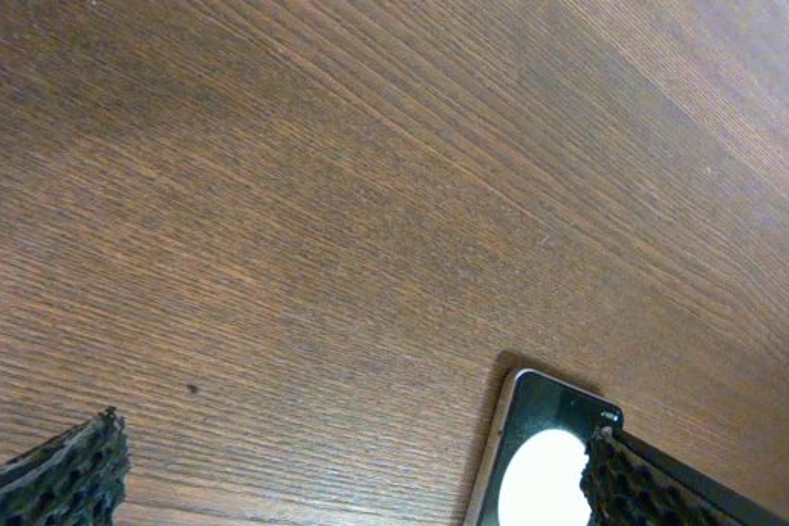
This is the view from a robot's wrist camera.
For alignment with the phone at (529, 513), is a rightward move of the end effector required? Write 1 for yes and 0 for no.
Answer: 1
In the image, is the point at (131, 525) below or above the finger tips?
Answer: below
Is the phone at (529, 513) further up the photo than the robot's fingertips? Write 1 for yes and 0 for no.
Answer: 0
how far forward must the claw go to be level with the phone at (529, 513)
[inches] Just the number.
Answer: 2.9
